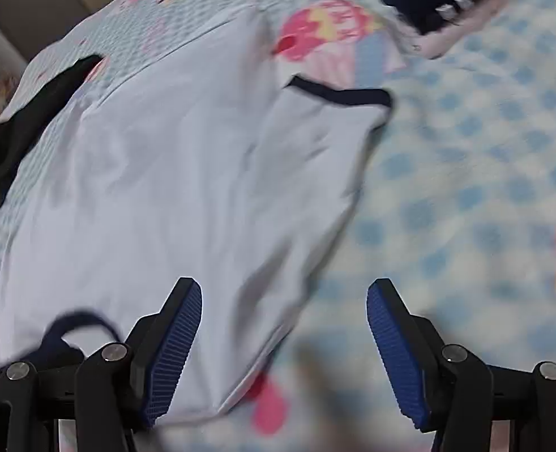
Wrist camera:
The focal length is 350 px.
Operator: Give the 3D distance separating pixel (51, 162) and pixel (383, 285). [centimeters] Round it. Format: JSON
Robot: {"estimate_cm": 47}
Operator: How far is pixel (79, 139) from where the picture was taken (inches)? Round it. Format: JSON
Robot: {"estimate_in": 17}
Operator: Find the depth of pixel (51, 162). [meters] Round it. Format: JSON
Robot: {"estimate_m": 0.41}
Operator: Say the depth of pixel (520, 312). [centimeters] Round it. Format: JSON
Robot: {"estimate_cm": 12}
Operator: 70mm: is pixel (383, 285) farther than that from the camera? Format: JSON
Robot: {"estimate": true}
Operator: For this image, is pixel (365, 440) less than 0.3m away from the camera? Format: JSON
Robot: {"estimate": true}
